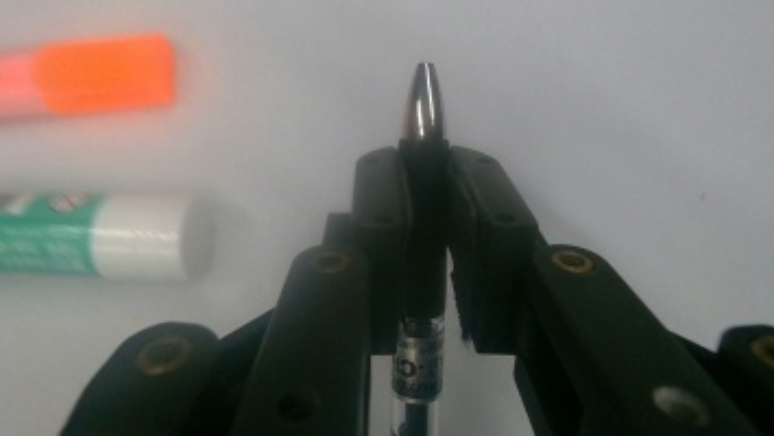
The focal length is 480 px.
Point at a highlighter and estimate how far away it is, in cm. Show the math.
Location: (79, 77)
Endpoints: (44, 47), (51, 115)
Apparent span = √((51 - 44)² + (115 - 47)²) = 68 px
Actual span ≈ 2.3 cm
Depth = focal length · actual span / apparent span = 480 · 2.3 / 68 = 16.2 cm
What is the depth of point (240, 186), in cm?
16.2
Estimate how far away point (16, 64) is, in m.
0.158
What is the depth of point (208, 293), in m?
0.153
